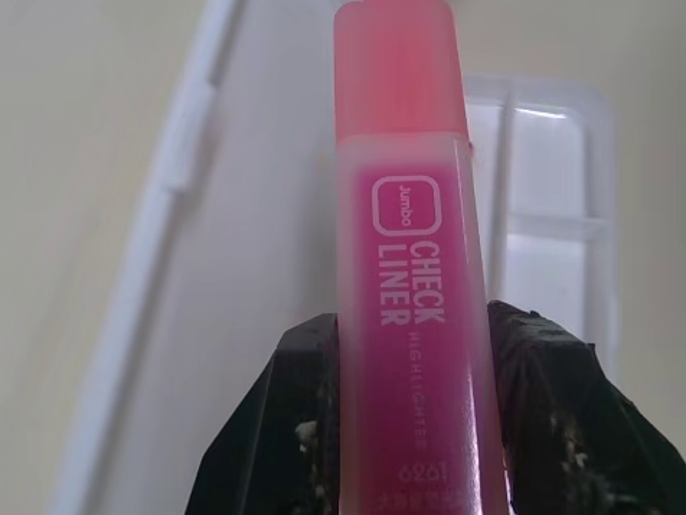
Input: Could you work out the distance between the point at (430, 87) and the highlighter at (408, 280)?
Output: 39 millimeters
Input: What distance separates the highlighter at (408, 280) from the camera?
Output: 86 millimeters
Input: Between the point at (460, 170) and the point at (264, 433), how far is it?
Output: 54 millimeters
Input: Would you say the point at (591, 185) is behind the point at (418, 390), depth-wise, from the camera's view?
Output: yes
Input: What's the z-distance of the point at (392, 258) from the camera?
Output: 87 millimeters
